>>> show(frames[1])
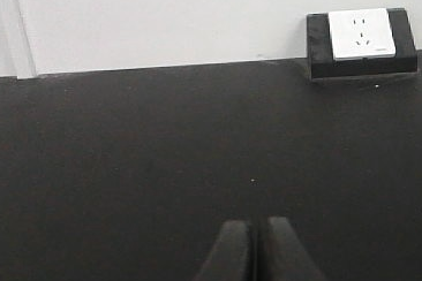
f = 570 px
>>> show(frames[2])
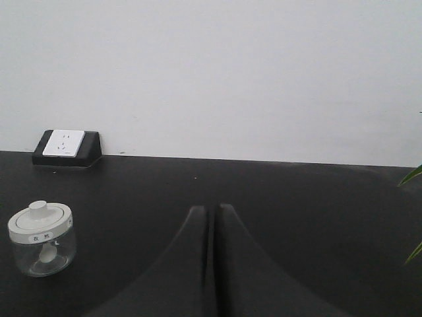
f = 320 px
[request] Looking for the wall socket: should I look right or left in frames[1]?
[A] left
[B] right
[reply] B
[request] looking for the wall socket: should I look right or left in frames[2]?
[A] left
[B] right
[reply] A
